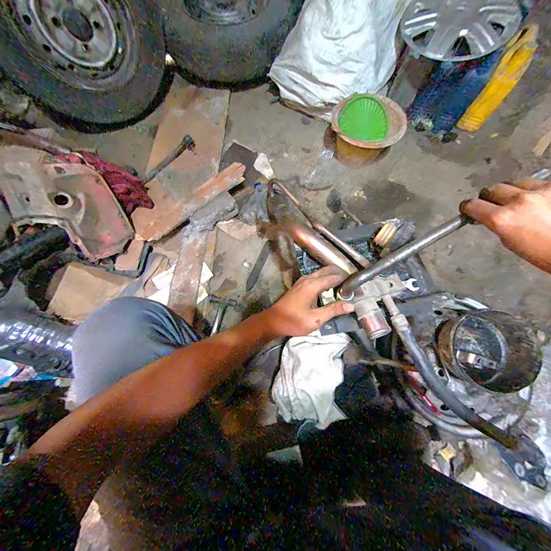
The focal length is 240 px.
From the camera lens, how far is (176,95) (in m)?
0.834

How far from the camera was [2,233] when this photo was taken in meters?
0.648

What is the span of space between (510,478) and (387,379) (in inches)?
15.87

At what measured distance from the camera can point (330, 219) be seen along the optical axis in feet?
3.003

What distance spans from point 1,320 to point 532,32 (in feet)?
6.016

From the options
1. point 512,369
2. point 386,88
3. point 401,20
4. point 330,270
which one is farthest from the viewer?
point 386,88

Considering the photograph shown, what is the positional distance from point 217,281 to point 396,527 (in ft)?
2.273

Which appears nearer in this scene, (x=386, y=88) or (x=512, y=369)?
(x=512, y=369)

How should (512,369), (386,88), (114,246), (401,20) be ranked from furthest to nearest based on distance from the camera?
1. (386,88)
2. (401,20)
3. (114,246)
4. (512,369)

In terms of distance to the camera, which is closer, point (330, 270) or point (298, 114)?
point (330, 270)

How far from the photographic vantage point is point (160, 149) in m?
0.878

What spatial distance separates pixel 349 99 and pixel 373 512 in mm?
1160

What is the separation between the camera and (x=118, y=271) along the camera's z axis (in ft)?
2.601

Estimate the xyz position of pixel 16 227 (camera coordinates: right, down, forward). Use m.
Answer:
(-0.690, -0.128, 0.642)

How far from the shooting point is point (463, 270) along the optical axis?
0.888 metres

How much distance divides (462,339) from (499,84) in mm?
949

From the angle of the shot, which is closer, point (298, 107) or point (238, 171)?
point (238, 171)

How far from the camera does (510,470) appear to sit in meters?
0.650

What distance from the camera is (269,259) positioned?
858 mm

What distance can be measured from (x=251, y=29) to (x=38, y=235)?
100.7 cm

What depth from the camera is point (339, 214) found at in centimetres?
91.9

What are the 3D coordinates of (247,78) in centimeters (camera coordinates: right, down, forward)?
(-11.6, -81.7, 100.3)

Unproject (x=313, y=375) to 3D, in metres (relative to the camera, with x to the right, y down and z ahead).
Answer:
(0.098, 0.255, 0.617)
